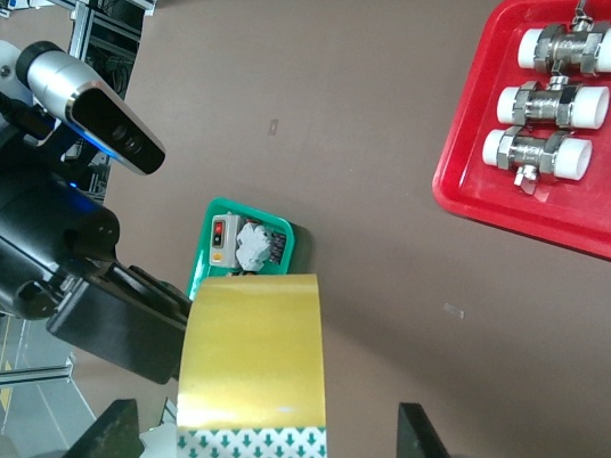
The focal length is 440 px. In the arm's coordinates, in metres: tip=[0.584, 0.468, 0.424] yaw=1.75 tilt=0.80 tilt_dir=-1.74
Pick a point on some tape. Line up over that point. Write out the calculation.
Tape: at (253, 364)
Spot straight below the gripper: (298, 405)
Offset right in the picture: about -0.018 m
Offset up in the picture: about 0.015 m
Picture right, in the arm's axes = (cos(yaw), sin(yaw)) = (cos(1.75), sin(1.75)) = (-0.178, 0.984)
Picture up, in the arm's axes = (-sin(yaw), cos(yaw)) = (-0.984, -0.178)
Move = offset right * picture right + offset up * picture up = -0.018 * (-0.178, 0.984) + 0.015 * (-0.984, -0.178) = (-0.012, -0.020) m
Goal = tip + move = (0.584, 0.468) + (-0.012, -0.020) = (0.572, 0.448) m
Length of the move = sqrt((-0.012)^2 + (-0.020)^2) = 0.023 m
Lined up already (within 0.02 m)? 0.023 >= 0.02, so no
